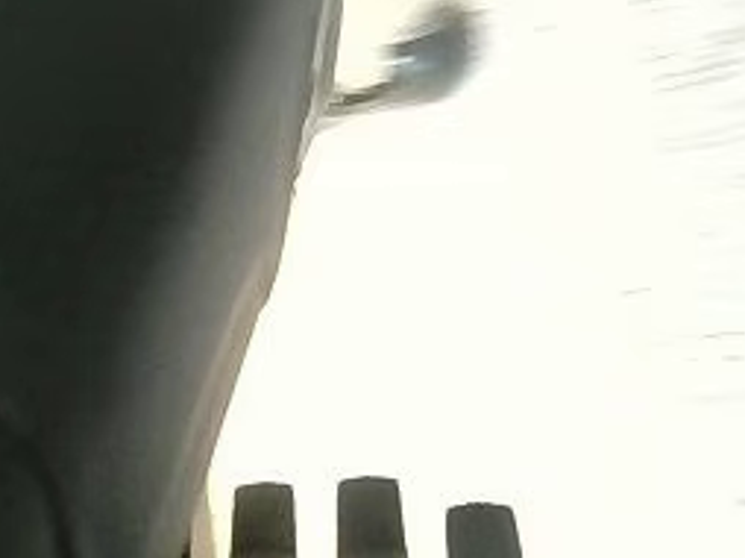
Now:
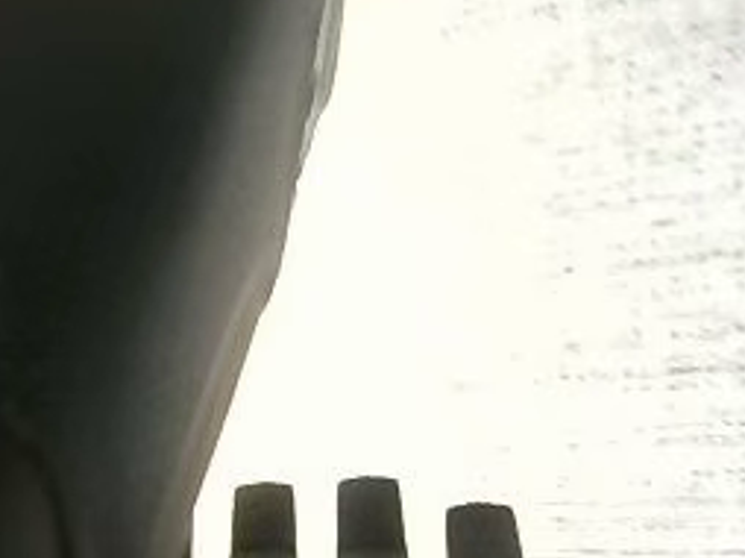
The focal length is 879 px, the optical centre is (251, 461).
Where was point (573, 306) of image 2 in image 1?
[635, 449]
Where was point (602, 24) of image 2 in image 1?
[656, 181]
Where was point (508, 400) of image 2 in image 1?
[570, 541]
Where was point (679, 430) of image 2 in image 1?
out of view
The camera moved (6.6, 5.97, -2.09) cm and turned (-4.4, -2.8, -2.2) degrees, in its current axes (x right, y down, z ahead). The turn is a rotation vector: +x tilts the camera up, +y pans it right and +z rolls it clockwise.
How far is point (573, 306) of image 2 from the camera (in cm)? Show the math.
Same point in image 1: (635, 449)
Lens distortion: small
Without the rotation = (635, 449) rotated by (4.4, 2.8, 2.2) degrees = (690, 396)
Disparity in x = 690 − 573 = 117 px
Pixels from centre = 690 − 251 = 439 px
Depth = (focal length × move right − pixels from centre × move ahead) ÷ disparity = (879 × 6.6 − 439 × (-2.09)) ÷ 117 = (5801.4 − (-917.51)) ÷ 117 = 6718.91 ÷ 117 = 57.4 cm
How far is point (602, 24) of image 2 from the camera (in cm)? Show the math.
Same point in image 1: (656, 181)
Lens distortion: small
Without the rotation = (656, 181) rotated by (4.4, 2.8, 2.2) degrees = (734, 114)
Disparity in x = 734 − 602 = 132 px
Pixels from centre = 734 − 251 = 483 px
Depth = (focal length × move right − pixels from centre × move ahead) ÷ disparity = (879 × 6.6 − 483 × (-2.09)) ÷ 132 = (5801.4 − (-1009.47)) ÷ 132 = 6810.87 ÷ 132 = 51.6 cm
